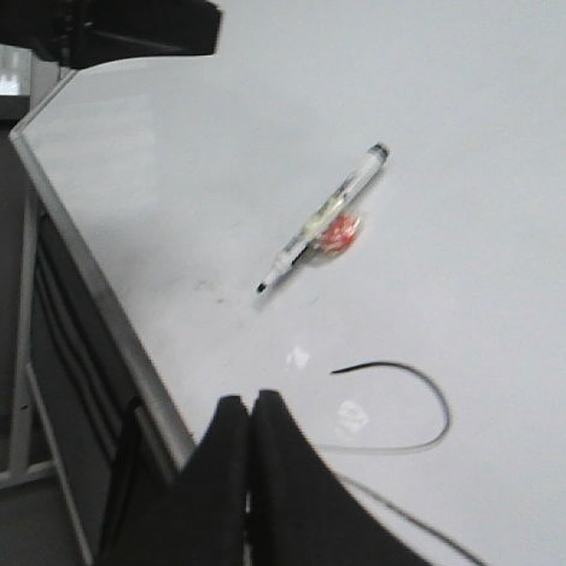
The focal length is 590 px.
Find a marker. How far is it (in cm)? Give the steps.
Position in the image: (374, 159)
Edges: (258, 292), (384, 147)
Size in pixels = √((384 − 258)² + (292 − 147)²) = 192 px
True size ≈ 14.1 cm
Depth = focal length × true size ÷ size in pixels = 590 × 14.1 ÷ 192 = 43.3 cm
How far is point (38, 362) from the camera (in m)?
0.959
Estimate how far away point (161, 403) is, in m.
0.448
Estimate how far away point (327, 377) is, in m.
0.390
